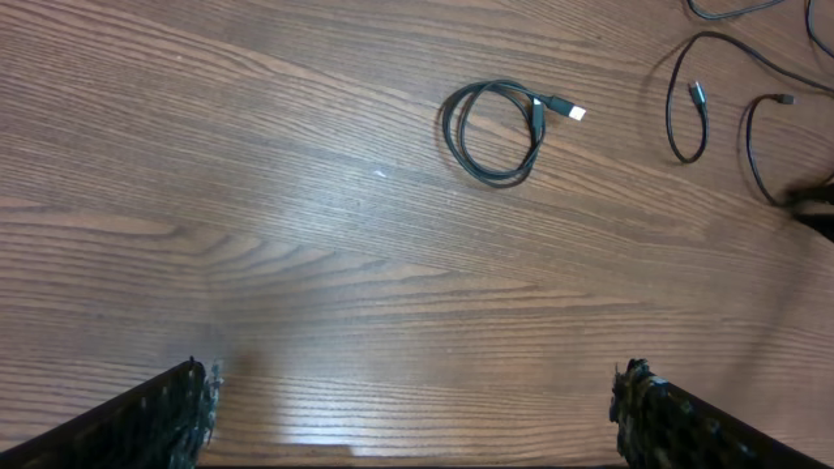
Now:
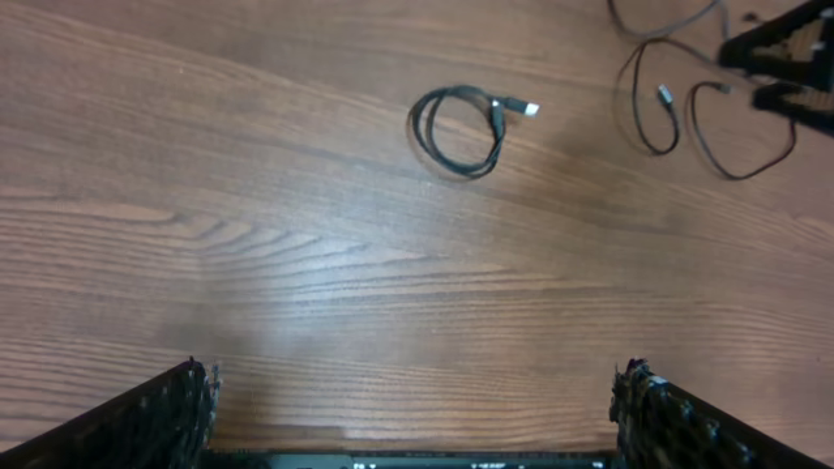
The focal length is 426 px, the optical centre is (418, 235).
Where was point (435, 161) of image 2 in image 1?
[464, 166]
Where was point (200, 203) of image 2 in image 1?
[204, 214]
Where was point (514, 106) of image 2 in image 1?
[558, 107]
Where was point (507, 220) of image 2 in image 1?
[535, 232]
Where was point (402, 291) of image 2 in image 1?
[419, 310]
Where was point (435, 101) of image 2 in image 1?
[469, 96]
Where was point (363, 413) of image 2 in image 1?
[372, 431]
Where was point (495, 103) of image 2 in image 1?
[536, 102]
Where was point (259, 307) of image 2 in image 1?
[267, 327]
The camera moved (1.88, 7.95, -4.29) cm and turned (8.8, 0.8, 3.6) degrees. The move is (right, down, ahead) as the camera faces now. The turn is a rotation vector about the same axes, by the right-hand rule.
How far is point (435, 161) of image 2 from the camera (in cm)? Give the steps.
Match in image 1: (464, 166)
Lens distortion: small
Without the rotation = (464, 166) rotated by (-8.8, -0.8, -3.6) degrees = (455, 230)
Parallax in y = 230 - 161 = 69 px
Pixels from centre = 230 - 235 = -5 px
Depth = (focal length * move down - pixels from centre * move ahead) / parallax = (426 * 7.95 - (-5) * (-4.29)) / 69 = (3386.7 - 21.45) / 69 = 3365.25 / 69 = 48.8 cm
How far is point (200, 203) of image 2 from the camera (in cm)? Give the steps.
Match in image 1: (204, 214)
Lens distortion: small
Without the rotation = (204, 214) rotated by (-8.8, -0.8, -3.6) degrees = (196, 294)
Parallax in y = 294 - 203 = 91 px
Pixels from centre = 294 - 235 = 59 px
Depth = (focal length * move down - pixels from centre * move ahead) / parallax = (426 * 7.95 - 59 * (-4.29)) / 91 = (3386.7 - (-253.11)) / 91 = 3639.81 / 91 = 40.0 cm
